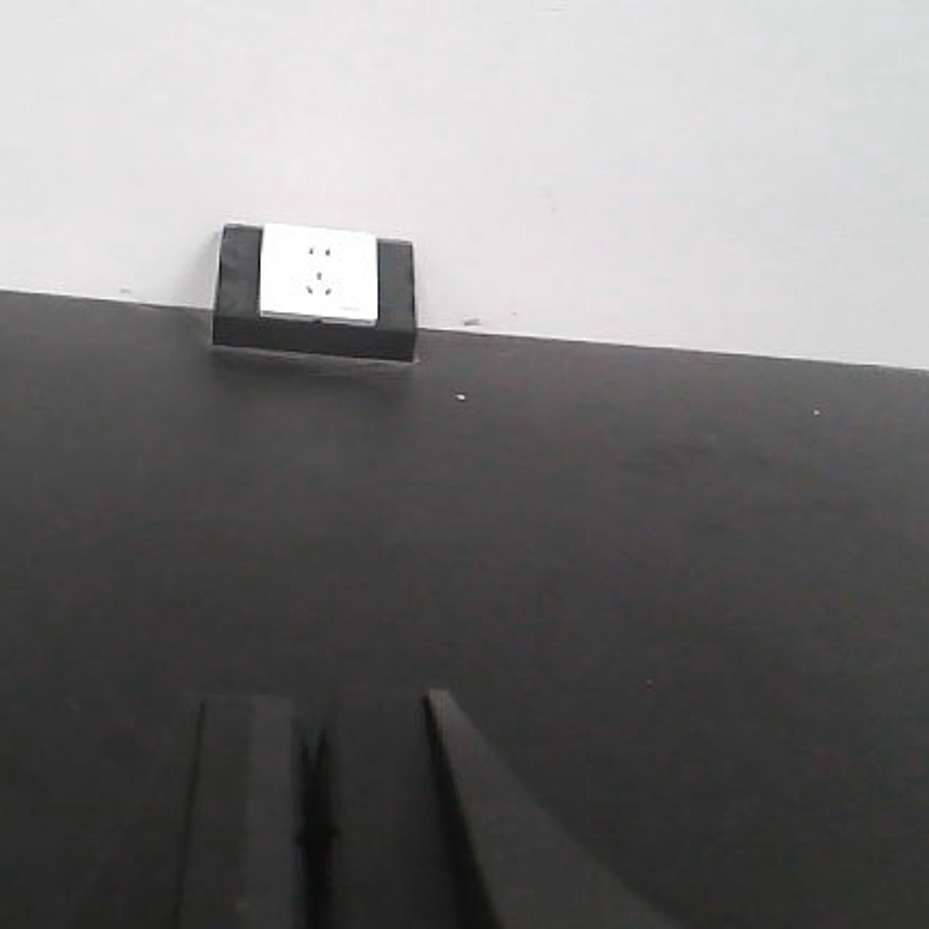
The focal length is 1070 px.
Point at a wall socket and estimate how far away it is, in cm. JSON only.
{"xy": [320, 276], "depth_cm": 77.7}
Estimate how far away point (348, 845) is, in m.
0.090
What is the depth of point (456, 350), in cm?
80.2
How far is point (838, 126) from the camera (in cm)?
78.9
